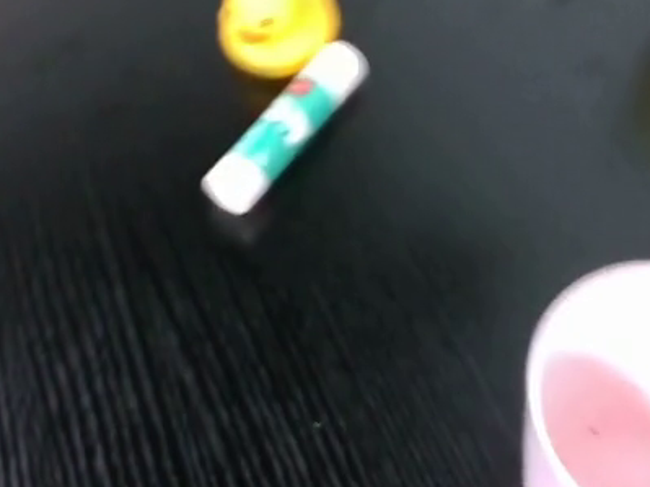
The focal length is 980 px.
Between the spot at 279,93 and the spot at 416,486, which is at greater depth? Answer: the spot at 279,93
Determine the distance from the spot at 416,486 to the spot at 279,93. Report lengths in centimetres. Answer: 18.1 centimeters
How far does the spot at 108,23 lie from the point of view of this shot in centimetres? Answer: 44.8 centimeters
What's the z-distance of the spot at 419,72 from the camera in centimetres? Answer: 43.3 centimeters
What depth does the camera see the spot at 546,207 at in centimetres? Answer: 39.7 centimeters
